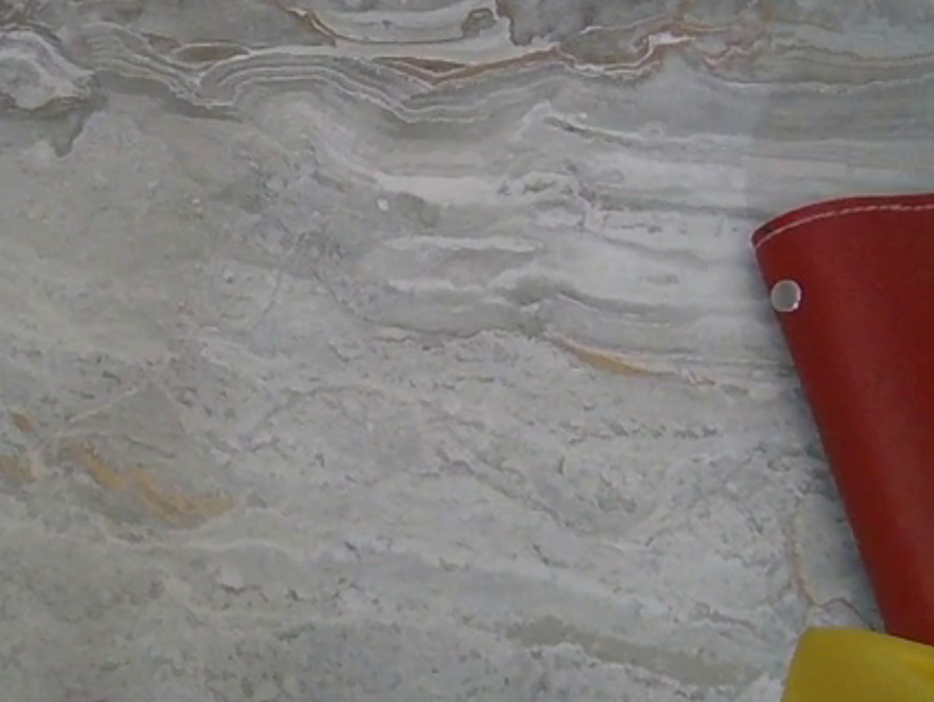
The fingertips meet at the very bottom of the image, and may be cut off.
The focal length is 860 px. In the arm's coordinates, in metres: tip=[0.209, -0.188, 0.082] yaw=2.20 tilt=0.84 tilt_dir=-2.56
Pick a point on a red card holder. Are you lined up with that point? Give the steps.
Red card holder: at (900, 292)
Spot straight below the gripper: (336, 690)
Error right in the picture ≈ 0.110 m
Error up in the picture ≈ 0.072 m
Picture right, in the arm's axes = (cos(yaw), sin(yaw)) = (cos(2.20), sin(2.20)) = (-0.589, 0.808)
Picture up, in the arm's axes = (-sin(yaw), cos(yaw)) = (-0.808, -0.589)
Move = error right × picture right + error up × picture up = 0.110 × (-0.589, 0.808) + 0.072 × (-0.808, -0.589) = (-0.123, 0.046) m
Goal = tip + move = (0.209, -0.188) + (-0.123, 0.046) = (0.086, -0.142) m
Length of the move = √((-0.123)² + 0.046²) = 0.131 m
Lined up (within 0.02 m)? 0.131 ≥ 0.02, so no
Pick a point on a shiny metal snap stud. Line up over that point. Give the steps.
Shiny metal snap stud: at (783, 292)
Spot straight below the gripper: (336, 690)
Error right in the picture ≈ 0.091 m
Error up in the picture ≈ 0.075 m
Picture right, in the arm's axes = (cos(yaw), sin(yaw)) = (cos(2.20), sin(2.20)) = (-0.589, 0.808)
Picture up, in the arm's axes = (-sin(yaw), cos(yaw)) = (-0.808, -0.589)
Move = error right × picture right + error up × picture up = 0.091 × (-0.589, 0.808) + 0.075 × (-0.808, -0.589) = (-0.114, 0.029) m
Goal = tip + move = (0.209, -0.188) + (-0.114, 0.029) = (0.095, -0.159) m
Length of the move = √((-0.114)² + 0.029²) = 0.118 m
Already lined up (within 0.02 m)? 0.118 ≥ 0.02, so no
